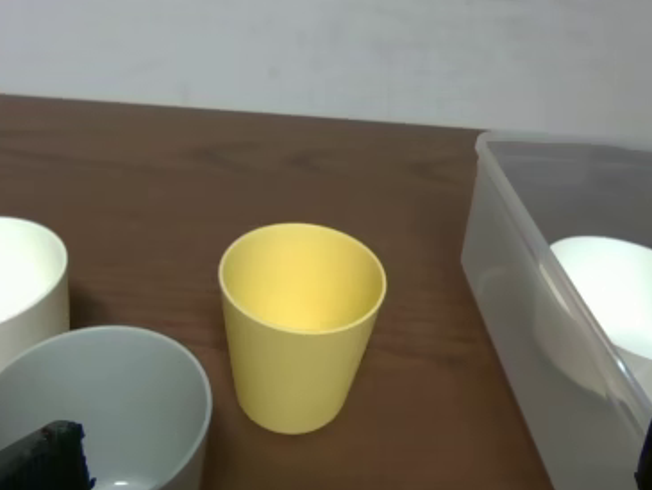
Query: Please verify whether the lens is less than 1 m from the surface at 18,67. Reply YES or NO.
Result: YES.
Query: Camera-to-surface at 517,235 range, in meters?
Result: Around 0.295 m.
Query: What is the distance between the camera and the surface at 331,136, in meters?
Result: Around 0.577 m.
